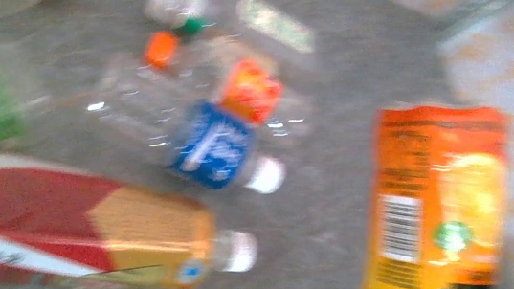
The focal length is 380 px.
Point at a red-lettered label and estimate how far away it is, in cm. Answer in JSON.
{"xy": [252, 95], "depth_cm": 31.8}
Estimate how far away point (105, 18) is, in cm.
32.5
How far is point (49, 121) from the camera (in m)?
0.28
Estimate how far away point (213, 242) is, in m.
0.27
